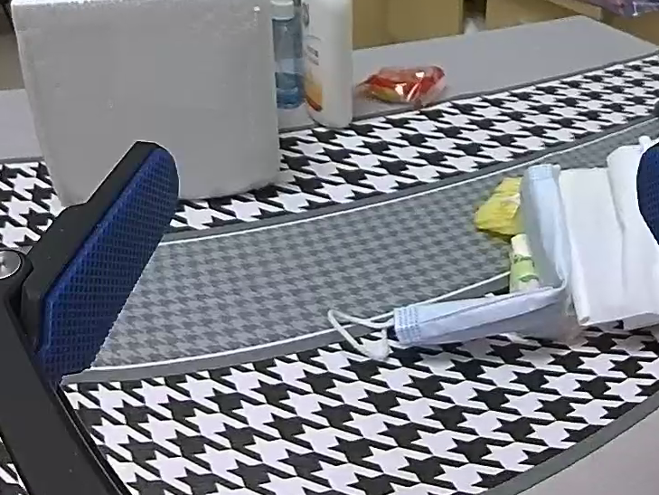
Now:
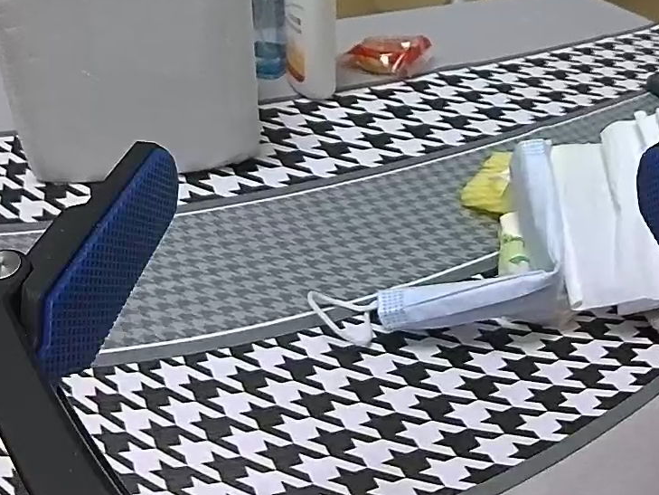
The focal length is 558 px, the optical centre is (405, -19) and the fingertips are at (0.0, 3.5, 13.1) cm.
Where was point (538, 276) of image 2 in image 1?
[546, 293]
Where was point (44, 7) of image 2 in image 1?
[70, 40]
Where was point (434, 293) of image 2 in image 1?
[447, 310]
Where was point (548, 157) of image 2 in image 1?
[556, 180]
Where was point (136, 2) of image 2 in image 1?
[161, 36]
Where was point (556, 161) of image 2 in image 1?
[564, 184]
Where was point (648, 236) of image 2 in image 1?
[652, 247]
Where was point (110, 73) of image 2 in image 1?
[135, 103]
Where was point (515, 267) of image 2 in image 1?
[525, 285]
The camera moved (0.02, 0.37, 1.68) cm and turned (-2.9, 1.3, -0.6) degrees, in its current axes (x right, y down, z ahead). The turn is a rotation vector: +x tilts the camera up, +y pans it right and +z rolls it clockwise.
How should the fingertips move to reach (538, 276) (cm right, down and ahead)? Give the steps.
In image 1: (546, 293)
Lens distortion: too large to triangulate
Depth by eye ≈ 21.5 cm
Right of the camera ≈ 5.8 cm
Down from the camera ≈ 12.9 cm
Offset = (right, down, depth) − fingertips = (5.8, 12.9, 21.5) − (0.0, 3.5, 13.1) = (5.8, 9.4, 8.4) cm
Between the fingers? no
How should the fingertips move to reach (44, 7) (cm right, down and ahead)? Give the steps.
In image 1: (70, 40)
Lens distortion: too large to triangulate
Depth by eye ≈ 28.1 cm
Right of the camera ≈ -21.4 cm
Down from the camera ≈ 1.5 cm
Offset = (right, down, depth) − fingertips = (-21.4, 1.5, 28.1) − (0.0, 3.5, 13.1) = (-21.4, -2.0, 15.0) cm
Between the fingers? no
